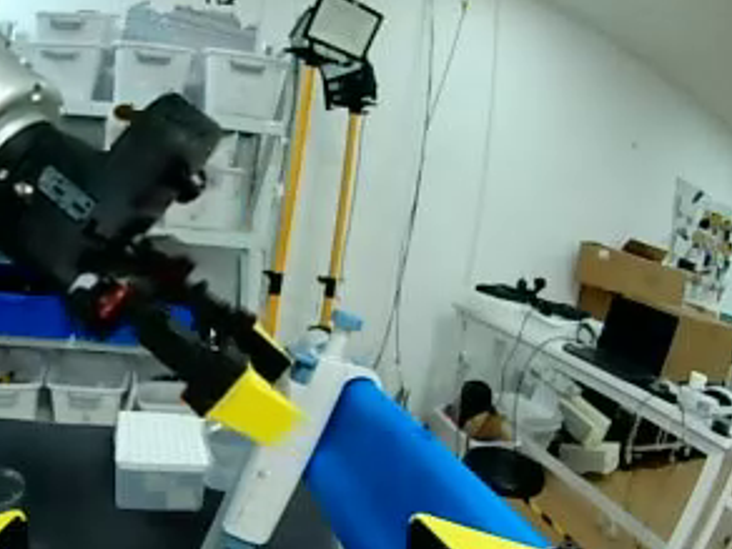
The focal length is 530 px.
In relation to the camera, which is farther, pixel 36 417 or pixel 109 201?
pixel 36 417

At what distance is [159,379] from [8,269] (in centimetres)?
83.6

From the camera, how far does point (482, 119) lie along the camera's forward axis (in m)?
2.81

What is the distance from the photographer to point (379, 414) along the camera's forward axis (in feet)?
0.84

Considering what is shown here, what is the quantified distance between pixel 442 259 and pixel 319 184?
808 millimetres

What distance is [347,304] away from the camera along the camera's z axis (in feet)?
8.62

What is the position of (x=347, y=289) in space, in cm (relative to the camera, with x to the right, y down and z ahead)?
(-9.3, 7.3, 261.2)

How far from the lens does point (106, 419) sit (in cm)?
175.7

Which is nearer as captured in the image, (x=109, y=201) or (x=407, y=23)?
(x=109, y=201)

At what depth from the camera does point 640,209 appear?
3.49 meters

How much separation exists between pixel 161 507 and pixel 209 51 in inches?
63.03

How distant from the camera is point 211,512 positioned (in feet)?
1.76

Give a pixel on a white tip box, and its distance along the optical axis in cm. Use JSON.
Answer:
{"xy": [164, 460], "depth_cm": 51.6}

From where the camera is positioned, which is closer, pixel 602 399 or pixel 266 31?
pixel 266 31

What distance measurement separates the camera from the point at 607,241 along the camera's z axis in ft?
11.07

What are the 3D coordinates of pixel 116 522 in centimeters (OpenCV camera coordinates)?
(-25.4, 26.4, 47.0)

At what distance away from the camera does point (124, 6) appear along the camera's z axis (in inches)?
77.85

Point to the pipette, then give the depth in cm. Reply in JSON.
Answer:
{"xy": [261, 477], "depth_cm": 27.3}

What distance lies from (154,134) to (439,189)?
8.610 ft
